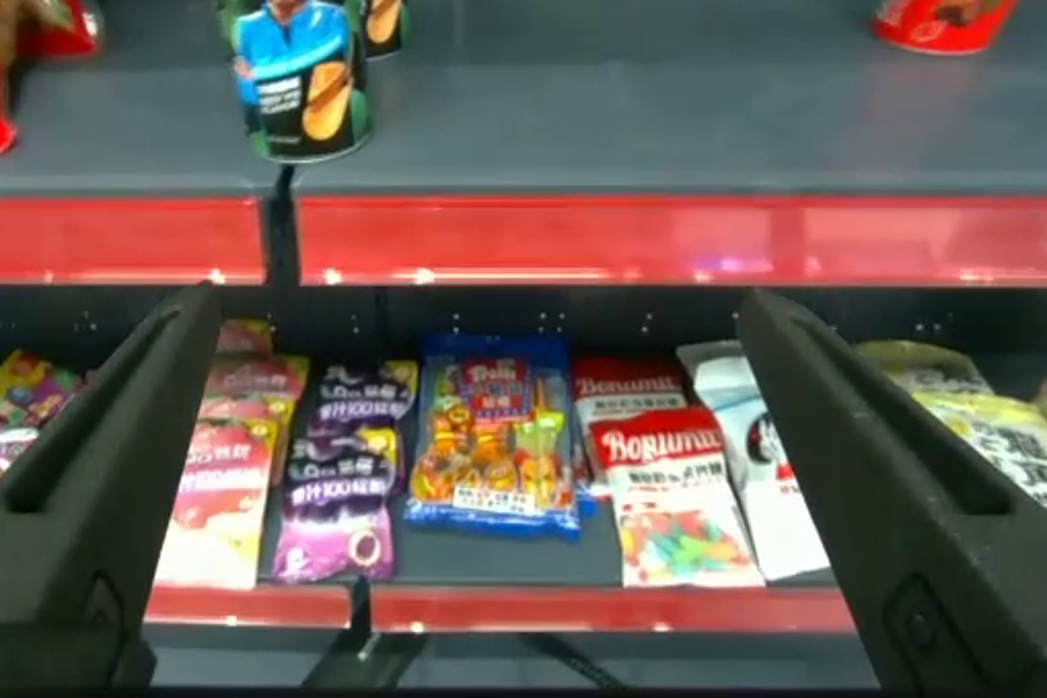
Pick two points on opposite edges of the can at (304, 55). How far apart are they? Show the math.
True size ≈ 5.9 cm
Opposite edges: (234, 62), (363, 50)
Size in pixels = √((363 - 234)² + (62 - 50)²) = 130 px
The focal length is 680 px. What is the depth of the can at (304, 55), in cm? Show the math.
Distance from the camera = focal length · true size / size in pixels = 680 · 5.9 / 130 = 30.9 cm
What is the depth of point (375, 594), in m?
0.599
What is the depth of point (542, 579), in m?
0.603
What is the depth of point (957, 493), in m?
0.087
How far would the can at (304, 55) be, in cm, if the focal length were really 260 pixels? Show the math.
Distance from the camera = focal length · true size / size in pixels = 260 · 5.9 / 130 = 11.8 cm
